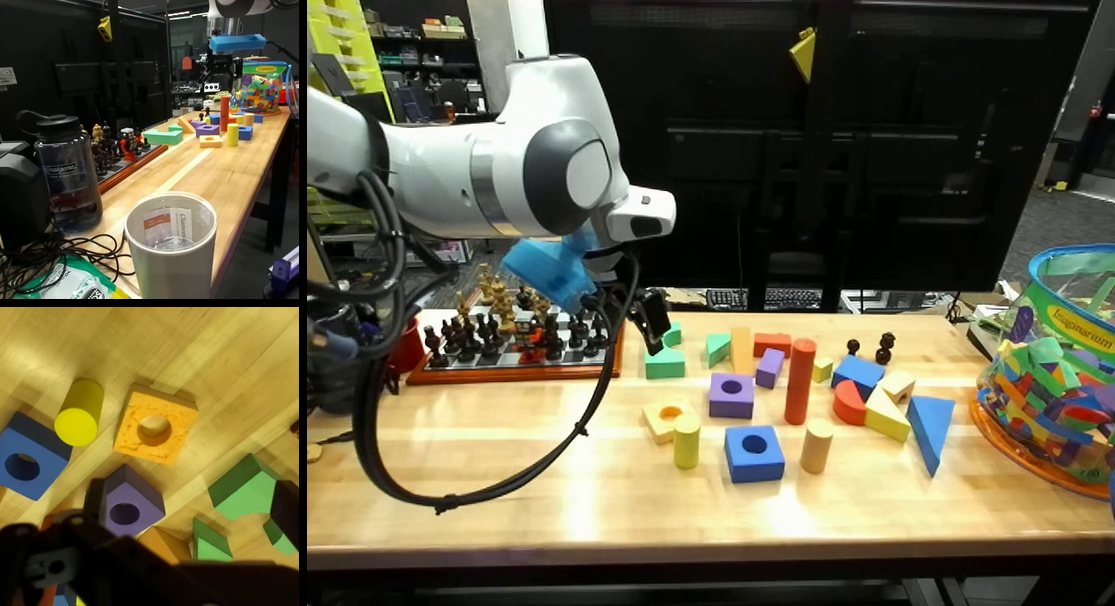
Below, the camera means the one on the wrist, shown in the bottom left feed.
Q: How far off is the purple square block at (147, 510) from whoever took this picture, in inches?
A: Approximately 14.7 in
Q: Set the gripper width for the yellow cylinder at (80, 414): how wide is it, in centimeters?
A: Approximately 3.6 cm
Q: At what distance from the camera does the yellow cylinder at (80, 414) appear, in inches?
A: Approximately 10.3 in
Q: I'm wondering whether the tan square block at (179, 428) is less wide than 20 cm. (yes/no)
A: Yes
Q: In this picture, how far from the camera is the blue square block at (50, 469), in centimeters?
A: Approximately 33.8 cm
